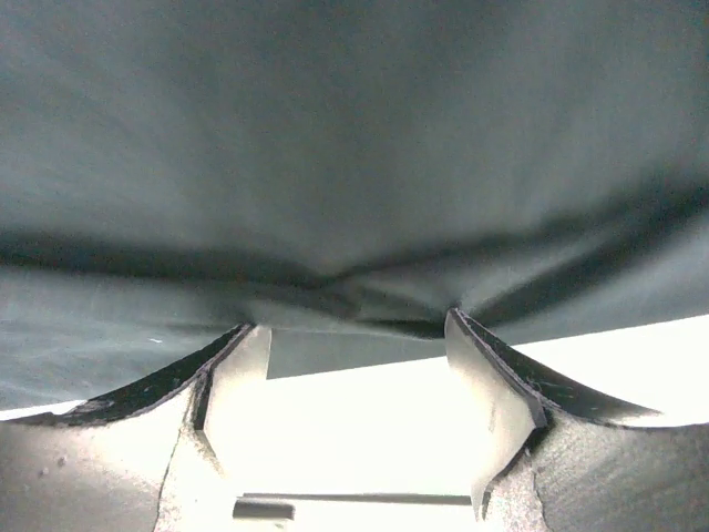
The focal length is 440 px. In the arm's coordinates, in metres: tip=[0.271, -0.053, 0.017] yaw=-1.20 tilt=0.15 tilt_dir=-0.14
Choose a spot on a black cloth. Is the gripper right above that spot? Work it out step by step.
Black cloth: pixel (289, 165)
Spot straight below the gripper: (355, 320)
Gap right in the picture ≈ -0.016 m
Gap up in the picture ≈ 0.058 m
Picture right, in the arm's axes = (cos(yaw), sin(yaw)) = (cos(-1.20), sin(-1.20)) = (0.362, -0.932)
Picture up, in the arm's axes = (-sin(yaw), cos(yaw)) = (0.932, 0.362)
Move = gap right × picture right + gap up × picture up = -0.016 × (0.362, -0.932) + 0.058 × (0.932, 0.362) = (0.048, 0.036) m
New position = tip + move = (0.271, -0.053) + (0.048, 0.036) = (0.319, -0.017) m
Distance to move = √(0.048² + 0.036²) = 0.060 m
Lined up (within 0.02 m)? 0.060 ≥ 0.02, so no
